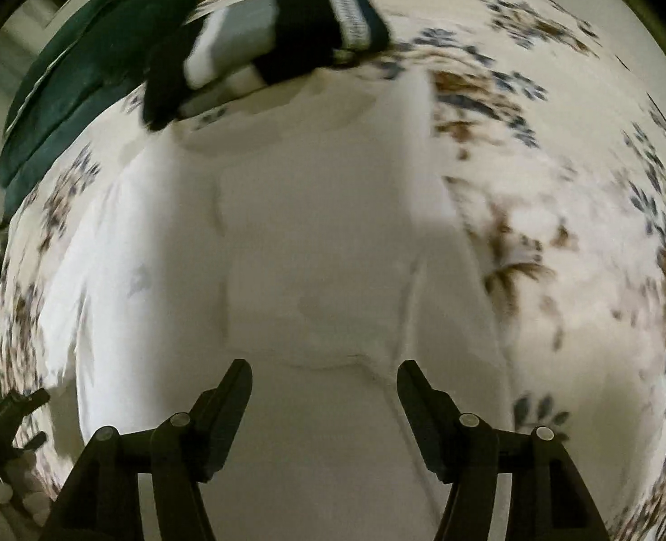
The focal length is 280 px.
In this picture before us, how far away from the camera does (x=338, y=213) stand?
0.159 m

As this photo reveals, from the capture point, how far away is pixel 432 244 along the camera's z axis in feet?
0.494

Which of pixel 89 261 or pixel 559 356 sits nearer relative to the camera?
pixel 559 356

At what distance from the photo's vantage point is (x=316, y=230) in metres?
0.157

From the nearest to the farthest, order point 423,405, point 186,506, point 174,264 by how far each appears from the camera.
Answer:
point 186,506 → point 423,405 → point 174,264

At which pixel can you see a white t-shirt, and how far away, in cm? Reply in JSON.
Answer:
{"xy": [317, 266], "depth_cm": 15.1}

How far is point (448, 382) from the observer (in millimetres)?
131

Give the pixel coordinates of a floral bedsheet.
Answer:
(588,239)

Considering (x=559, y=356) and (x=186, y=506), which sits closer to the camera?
(x=186, y=506)

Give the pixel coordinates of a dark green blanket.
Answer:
(73, 85)

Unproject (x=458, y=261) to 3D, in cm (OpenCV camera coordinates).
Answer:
(7.1, -0.6, 14.7)

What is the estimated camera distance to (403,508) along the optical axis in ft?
0.360

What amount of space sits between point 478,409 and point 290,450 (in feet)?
0.358

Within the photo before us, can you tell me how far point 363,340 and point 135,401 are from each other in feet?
0.577

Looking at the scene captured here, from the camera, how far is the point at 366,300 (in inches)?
5.70

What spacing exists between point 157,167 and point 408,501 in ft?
0.988

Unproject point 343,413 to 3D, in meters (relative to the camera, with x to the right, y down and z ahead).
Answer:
(0.006, 0.074, 0.131)

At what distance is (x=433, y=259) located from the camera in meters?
0.148

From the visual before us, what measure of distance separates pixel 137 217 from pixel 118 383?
5.33 inches

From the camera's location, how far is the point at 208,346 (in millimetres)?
153
